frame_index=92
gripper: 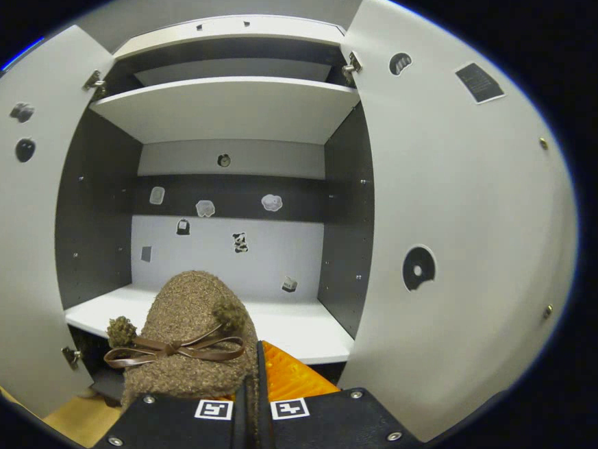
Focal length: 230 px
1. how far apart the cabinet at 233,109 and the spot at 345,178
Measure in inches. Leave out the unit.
10.6
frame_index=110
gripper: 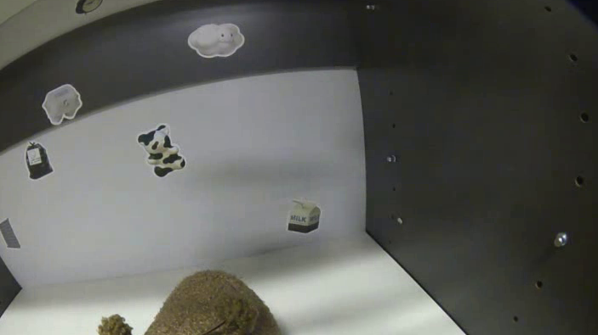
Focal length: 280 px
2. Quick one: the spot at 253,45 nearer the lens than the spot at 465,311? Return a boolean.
false
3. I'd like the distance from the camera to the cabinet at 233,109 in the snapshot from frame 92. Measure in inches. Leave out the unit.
14.3
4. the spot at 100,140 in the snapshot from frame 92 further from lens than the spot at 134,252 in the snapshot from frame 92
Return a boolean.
false
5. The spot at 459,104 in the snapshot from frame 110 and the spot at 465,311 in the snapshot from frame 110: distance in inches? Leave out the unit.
6.4
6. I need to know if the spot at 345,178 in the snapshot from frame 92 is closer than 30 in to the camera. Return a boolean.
true
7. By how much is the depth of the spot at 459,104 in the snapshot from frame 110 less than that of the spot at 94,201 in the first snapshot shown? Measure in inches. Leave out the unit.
5.7
